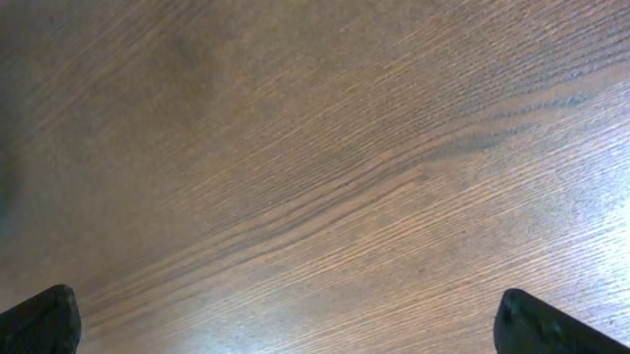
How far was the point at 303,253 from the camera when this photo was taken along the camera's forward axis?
30.9 centimetres

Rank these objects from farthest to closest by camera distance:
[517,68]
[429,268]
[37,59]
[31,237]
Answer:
[31,237] > [37,59] > [429,268] > [517,68]

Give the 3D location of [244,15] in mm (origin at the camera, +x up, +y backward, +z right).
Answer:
(107, -276, -46)

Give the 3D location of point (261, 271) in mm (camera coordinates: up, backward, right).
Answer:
(-69, -320, -40)

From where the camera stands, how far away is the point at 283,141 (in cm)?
29.1

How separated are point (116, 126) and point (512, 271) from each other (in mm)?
294

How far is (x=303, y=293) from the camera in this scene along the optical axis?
316mm

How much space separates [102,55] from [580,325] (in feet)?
1.075

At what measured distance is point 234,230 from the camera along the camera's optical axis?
1.039 ft

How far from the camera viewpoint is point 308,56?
27.3 centimetres

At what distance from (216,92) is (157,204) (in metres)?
0.103

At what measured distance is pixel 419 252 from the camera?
28.9 cm

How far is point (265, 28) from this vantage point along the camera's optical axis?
275 millimetres

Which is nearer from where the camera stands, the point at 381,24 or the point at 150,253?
the point at 381,24

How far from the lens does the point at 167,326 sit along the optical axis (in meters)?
0.353

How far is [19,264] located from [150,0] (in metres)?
0.272

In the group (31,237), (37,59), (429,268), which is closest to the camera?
(429,268)

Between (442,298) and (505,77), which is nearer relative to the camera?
(505,77)

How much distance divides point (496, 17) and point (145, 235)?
28.9 centimetres

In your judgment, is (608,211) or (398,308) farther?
(398,308)

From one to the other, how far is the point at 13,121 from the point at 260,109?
221mm

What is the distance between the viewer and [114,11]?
0.296 meters

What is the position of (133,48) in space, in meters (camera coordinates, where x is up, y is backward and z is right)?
(0.094, -0.300, -0.132)
